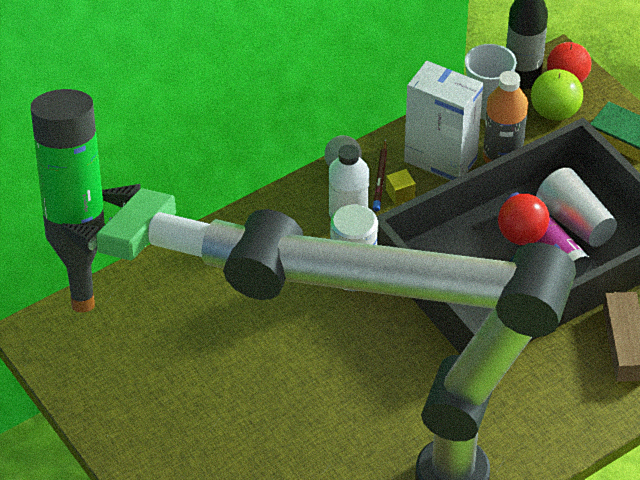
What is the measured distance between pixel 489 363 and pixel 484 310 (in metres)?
0.450

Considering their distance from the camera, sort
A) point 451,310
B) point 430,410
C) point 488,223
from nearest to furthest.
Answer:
point 430,410 < point 451,310 < point 488,223

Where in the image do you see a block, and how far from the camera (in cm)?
(623, 334), 272.9 cm

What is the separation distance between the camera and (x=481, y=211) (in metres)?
2.926

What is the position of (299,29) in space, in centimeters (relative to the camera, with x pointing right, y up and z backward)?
(-3.4, 34.4, -319.6)

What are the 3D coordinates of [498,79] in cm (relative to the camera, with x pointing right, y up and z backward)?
(27.2, 24.4, -297.5)

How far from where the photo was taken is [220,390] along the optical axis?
2.713 m

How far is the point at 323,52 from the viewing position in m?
3.272

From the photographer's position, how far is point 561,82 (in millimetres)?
3006

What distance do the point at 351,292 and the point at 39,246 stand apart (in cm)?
60.2

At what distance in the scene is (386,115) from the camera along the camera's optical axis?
3495mm

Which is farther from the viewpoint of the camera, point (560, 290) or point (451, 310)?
point (451, 310)

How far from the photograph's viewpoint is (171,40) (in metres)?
3.029

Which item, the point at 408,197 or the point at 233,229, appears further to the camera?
the point at 408,197

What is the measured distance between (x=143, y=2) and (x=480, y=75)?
1.770 ft

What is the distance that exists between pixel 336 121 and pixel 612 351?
2.817ft

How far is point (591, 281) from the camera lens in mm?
2750

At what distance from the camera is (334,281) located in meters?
2.317
